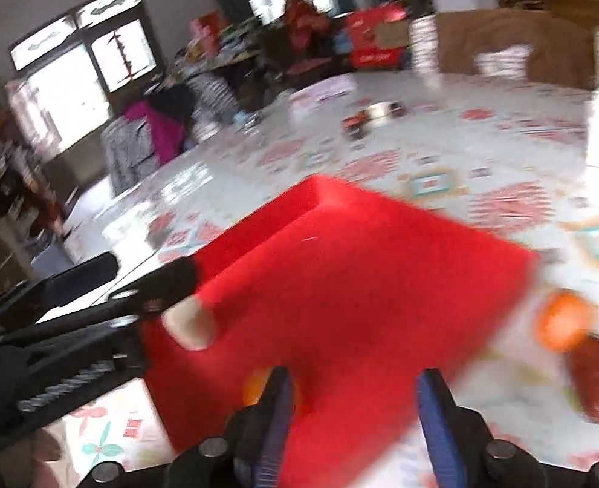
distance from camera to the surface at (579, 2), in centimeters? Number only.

206.1

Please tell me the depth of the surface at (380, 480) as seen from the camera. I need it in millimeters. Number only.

155

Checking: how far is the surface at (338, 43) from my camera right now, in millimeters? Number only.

3375

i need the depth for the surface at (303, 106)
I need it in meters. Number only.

0.753

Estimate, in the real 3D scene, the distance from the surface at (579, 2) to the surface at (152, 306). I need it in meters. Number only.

3.829

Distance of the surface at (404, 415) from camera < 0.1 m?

No.

